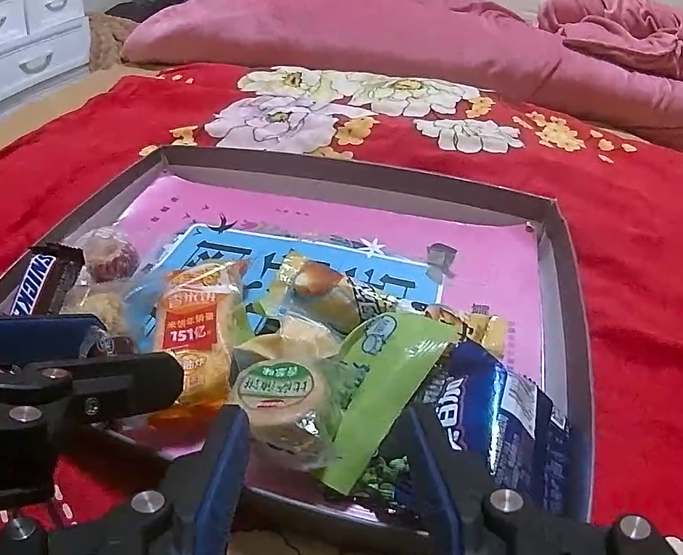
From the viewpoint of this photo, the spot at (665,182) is three hundred forty-three millimetres away.
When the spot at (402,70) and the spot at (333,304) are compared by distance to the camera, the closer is the spot at (333,304).
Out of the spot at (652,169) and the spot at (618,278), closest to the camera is the spot at (618,278).
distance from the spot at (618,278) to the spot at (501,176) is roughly one hundred twenty-seven millimetres
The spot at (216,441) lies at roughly ninety-four millimetres from the camera.
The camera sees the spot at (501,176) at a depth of three hundred thirty millimetres.
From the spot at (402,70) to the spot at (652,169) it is three hundred fifty-three millimetres.
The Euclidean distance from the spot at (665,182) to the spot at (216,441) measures four hundred forty-four millimetres.
